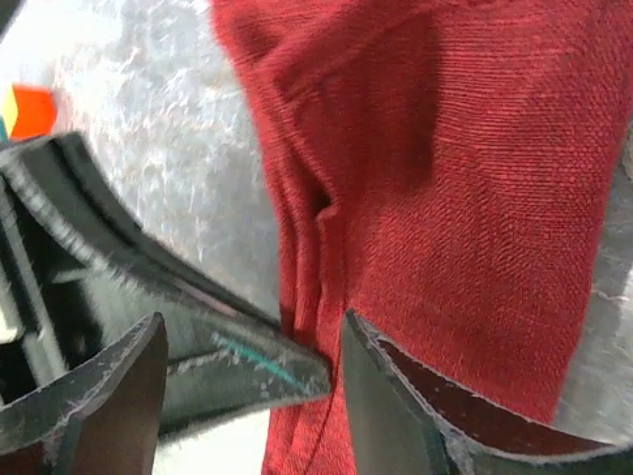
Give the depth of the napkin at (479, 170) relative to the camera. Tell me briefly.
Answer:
15.1 cm, roughly.
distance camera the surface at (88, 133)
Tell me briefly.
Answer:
Estimated at 33.0 cm.
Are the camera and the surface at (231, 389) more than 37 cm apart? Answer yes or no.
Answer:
No.
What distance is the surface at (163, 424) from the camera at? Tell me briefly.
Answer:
Around 17.8 cm.
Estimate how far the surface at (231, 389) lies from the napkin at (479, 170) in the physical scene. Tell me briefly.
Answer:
About 10.1 cm apart.
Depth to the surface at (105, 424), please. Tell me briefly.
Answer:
Looks like 8.5 cm.
